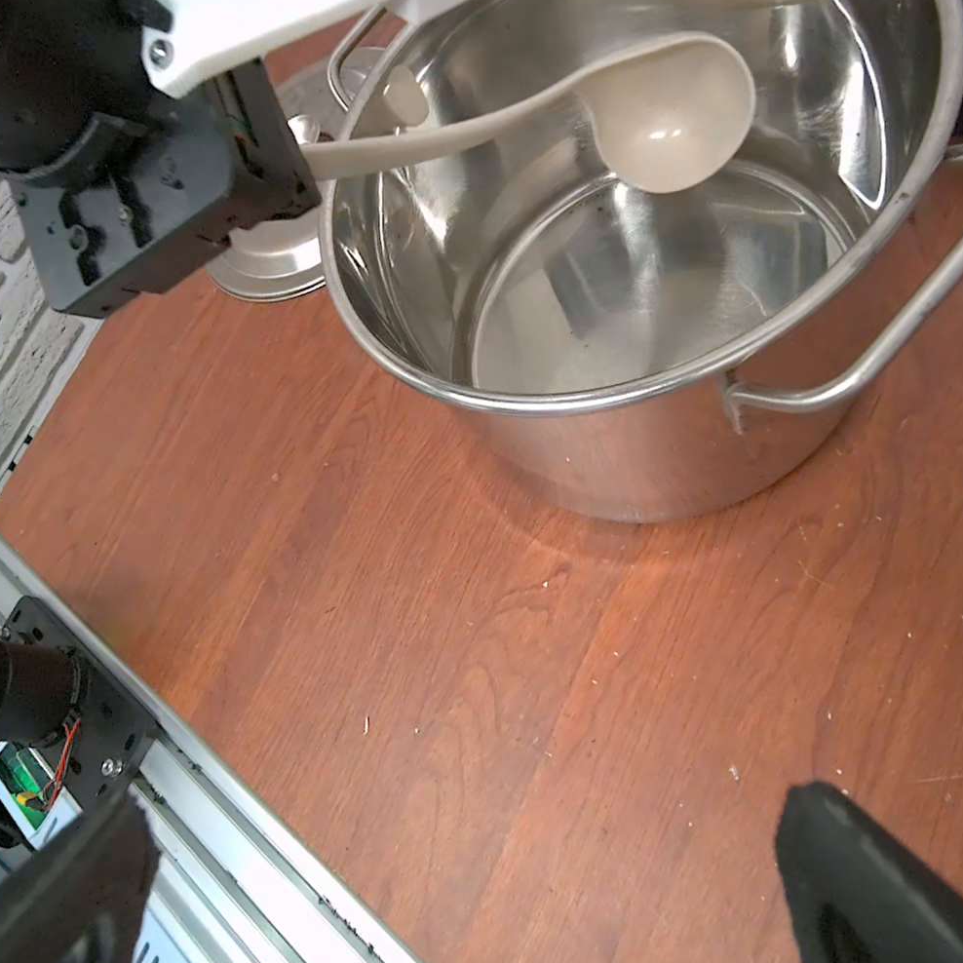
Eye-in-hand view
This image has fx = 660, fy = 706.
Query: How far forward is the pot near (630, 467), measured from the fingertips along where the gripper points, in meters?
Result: 0.197 meters
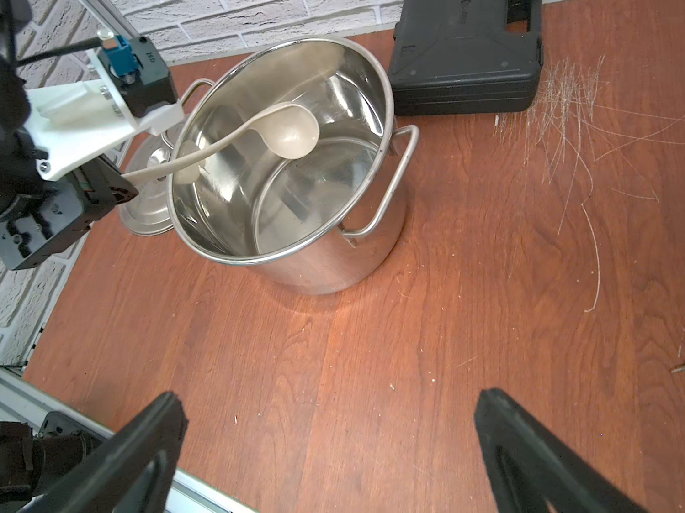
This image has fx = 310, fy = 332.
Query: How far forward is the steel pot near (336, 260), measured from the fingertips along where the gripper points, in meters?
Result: 0.208 meters
